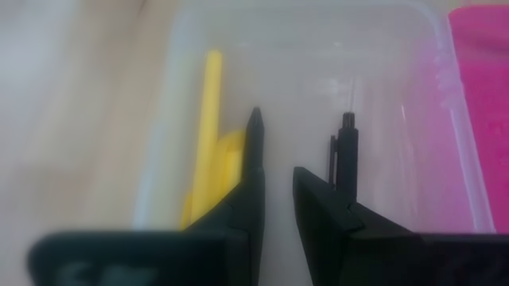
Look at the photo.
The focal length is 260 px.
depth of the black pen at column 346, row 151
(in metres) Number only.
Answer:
0.140
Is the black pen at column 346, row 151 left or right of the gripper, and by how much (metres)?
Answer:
right 0.040
